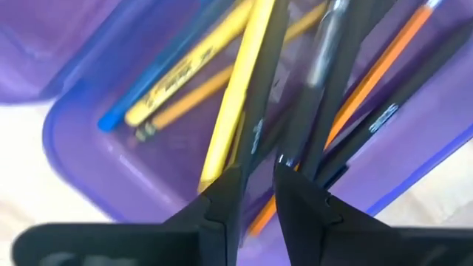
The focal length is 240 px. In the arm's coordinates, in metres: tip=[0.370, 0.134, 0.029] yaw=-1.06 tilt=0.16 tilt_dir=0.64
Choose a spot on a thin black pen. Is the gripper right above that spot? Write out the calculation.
Thin black pen: pixel (260, 111)
Going straight down, the gripper lands at: (257, 161)
Error right in the image ≈ 0.001 m
Error up in the image ≈ 0.027 m
Image right, in the arm's axes = (cos(yaw), sin(yaw)) = (cos(-1.06), sin(-1.06)) = (0.489, -0.872)
Image up, in the arm's axes = (-sin(yaw), cos(yaw)) = (0.872, 0.489)
Move = error right × image right + error up × image up = 0.001 × (0.489, -0.872) + 0.027 × (0.872, 0.489) = (0.024, 0.012) m
New position = tip + move = (0.370, 0.134) + (0.024, 0.012) = (0.394, 0.146) m
Length of the move = √(0.024² + 0.012²) = 0.027 m
Lined up (within 0.02 m)? 0.027 ≥ 0.02, so no
